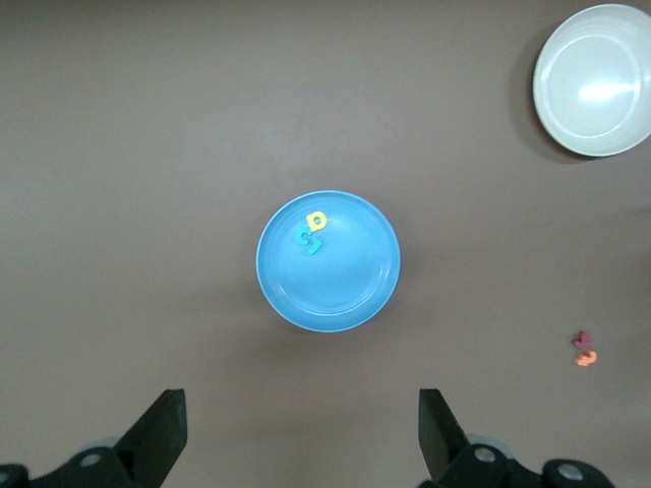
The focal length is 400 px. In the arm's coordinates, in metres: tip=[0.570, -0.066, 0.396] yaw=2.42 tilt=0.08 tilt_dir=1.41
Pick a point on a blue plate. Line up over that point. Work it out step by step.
Blue plate: pixel (329, 249)
Going straight down, the gripper lands at: (309, 248)
Error right in the image ≈ 0.028 m
Error up in the image ≈ -0.002 m
Image right, in the arm's axes = (cos(yaw), sin(yaw)) = (cos(2.42), sin(2.42)) = (-0.751, 0.661)
Image up, in the arm's axes = (-sin(yaw), cos(yaw)) = (-0.661, -0.751)
Move = error right × image right + error up × image up = 0.028 × (-0.751, 0.661) + (-0.002) × (-0.661, -0.751) = (-0.020, 0.020) m
New position = tip + move = (0.570, -0.066) + (-0.020, 0.020) = (0.550, -0.046) m
Distance to move = √((-0.020)² + 0.020²) = 0.028 m
Already lined up (within 0.02 m)? 0.028 ≥ 0.02, so no
